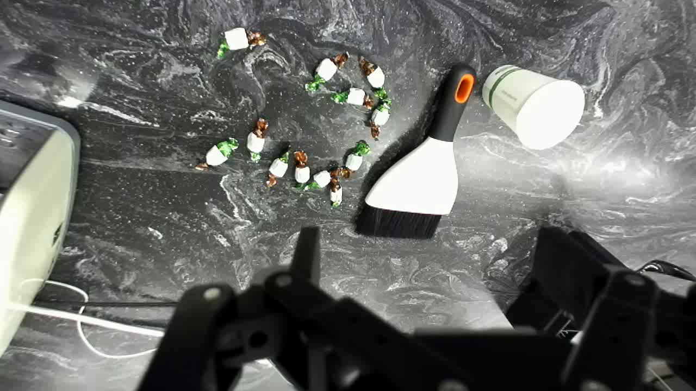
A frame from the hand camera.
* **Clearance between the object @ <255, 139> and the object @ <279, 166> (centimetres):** 1.8 cm
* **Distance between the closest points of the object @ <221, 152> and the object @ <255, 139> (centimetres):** 1.1 cm
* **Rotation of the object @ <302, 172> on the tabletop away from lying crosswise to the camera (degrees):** 82 deg
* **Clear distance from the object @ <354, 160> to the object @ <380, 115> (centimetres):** 1.7 cm
